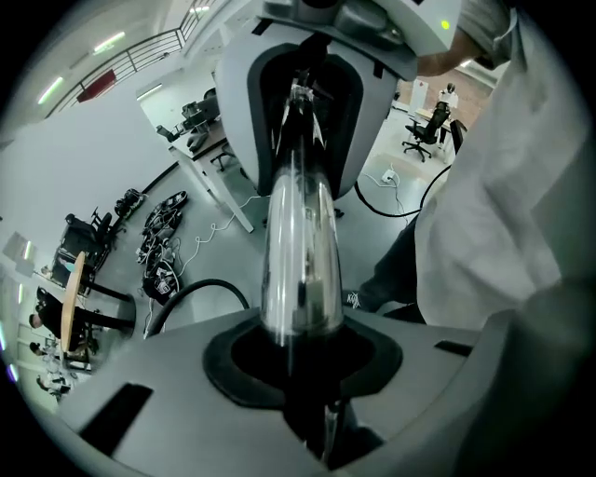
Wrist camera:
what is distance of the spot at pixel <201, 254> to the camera 116.9 cm
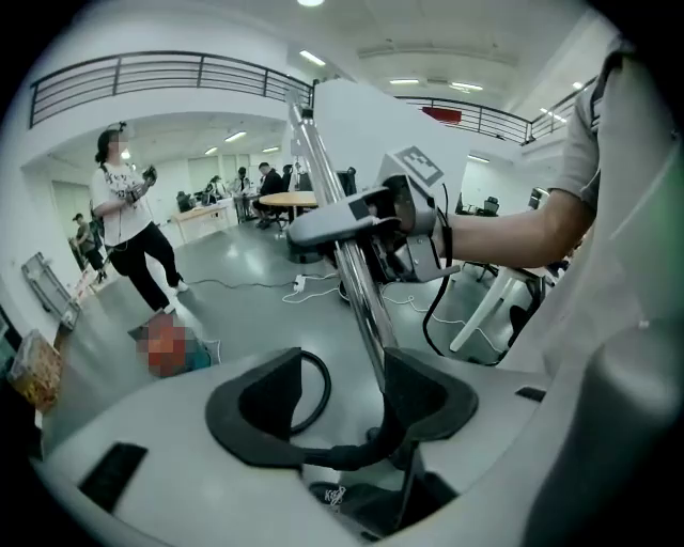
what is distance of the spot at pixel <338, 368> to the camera 93.0 cm
